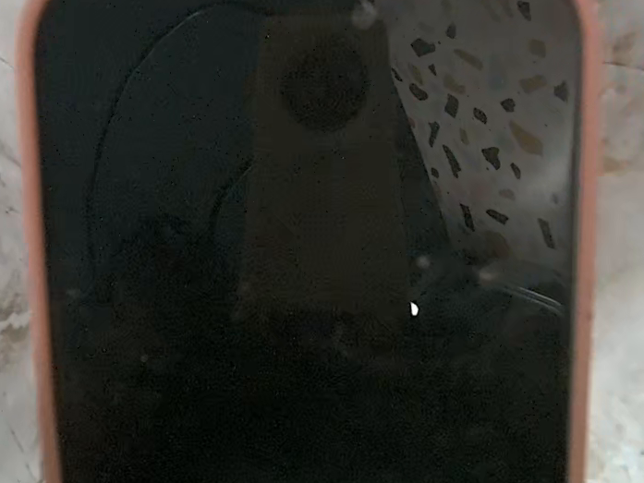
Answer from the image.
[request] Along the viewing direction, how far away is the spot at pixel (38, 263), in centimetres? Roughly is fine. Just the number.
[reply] 8
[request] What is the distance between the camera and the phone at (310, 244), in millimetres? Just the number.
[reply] 81
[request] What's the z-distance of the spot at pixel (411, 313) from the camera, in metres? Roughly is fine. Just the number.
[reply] 0.08
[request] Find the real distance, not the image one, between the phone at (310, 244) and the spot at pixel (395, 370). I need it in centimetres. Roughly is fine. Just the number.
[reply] 2
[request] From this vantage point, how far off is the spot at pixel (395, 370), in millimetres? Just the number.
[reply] 84
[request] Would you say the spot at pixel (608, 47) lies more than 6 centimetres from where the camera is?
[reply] Yes.
